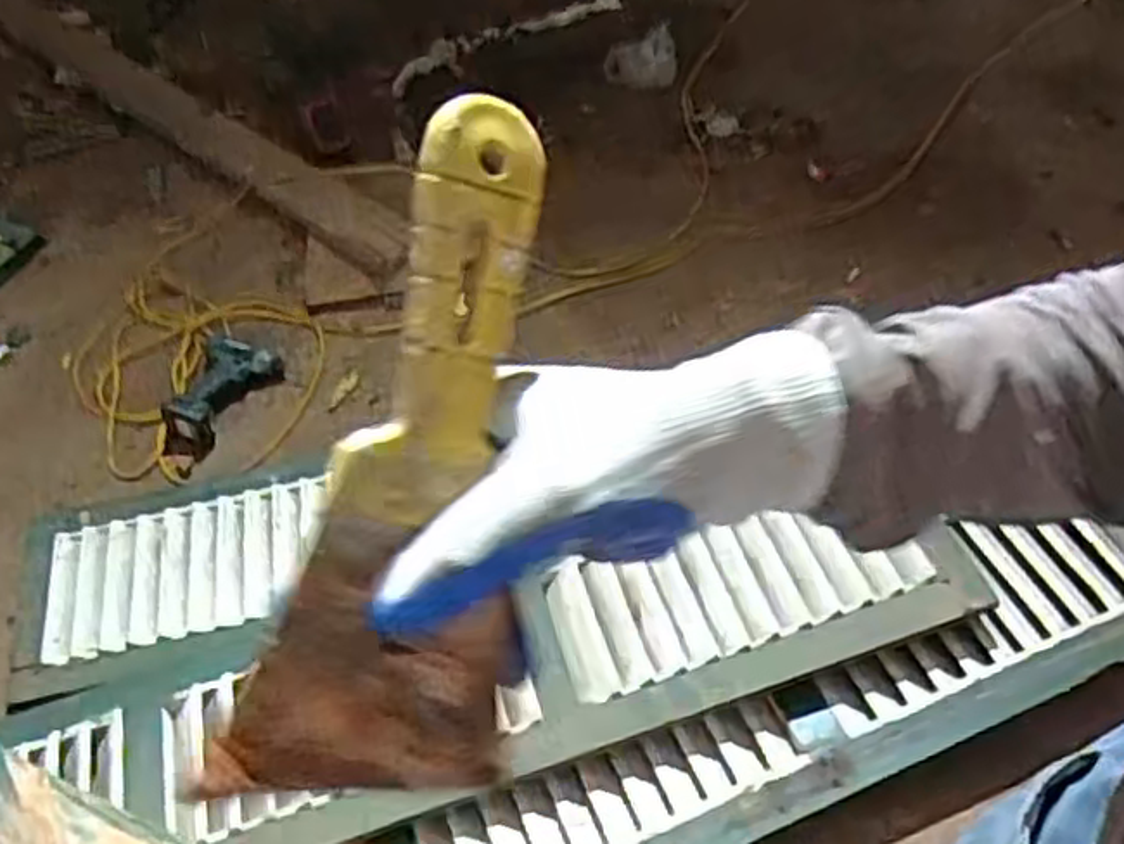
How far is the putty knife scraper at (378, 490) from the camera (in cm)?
31.0
